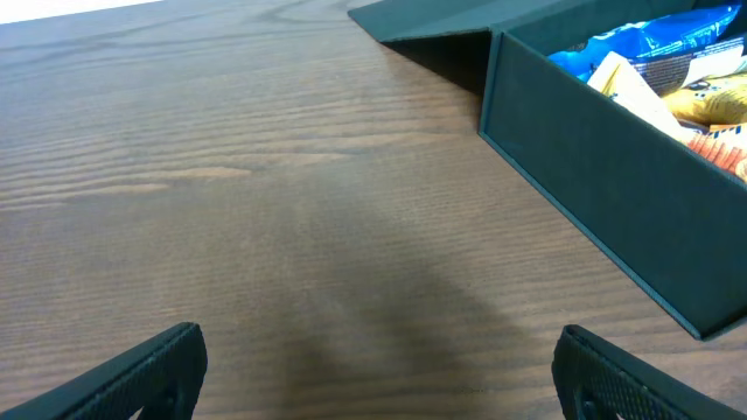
How far left/right must the TCP travel to sit in line with the glossy blue snack packet? Tell me briefly.
Roughly 0.218 m to the right for the glossy blue snack packet.
How far is the glossy blue snack packet from where the picture was taken? Tell me briefly.
That's 0.271 m.
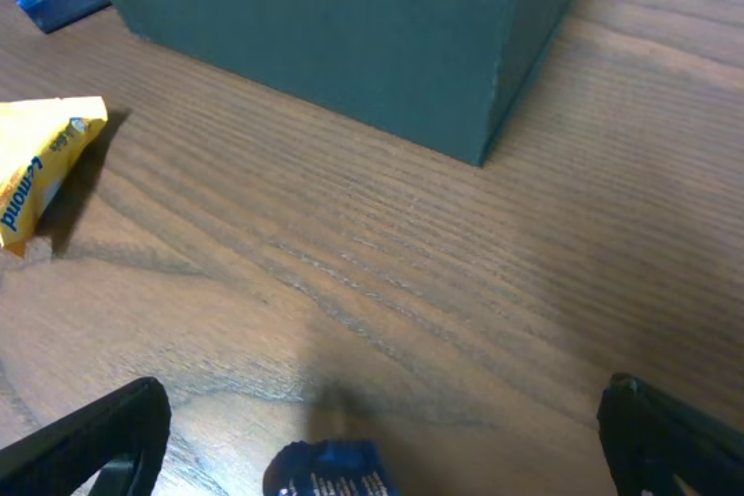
How far left/right must the TCP travel to sit in line with the small blue packet at [327, 467]? Tell me briefly.
Roughly 0.014 m to the left for the small blue packet at [327, 467].
How far is the box at [419, 66] from where the picture was taken? Tell me briefly.
That's 0.154 m.
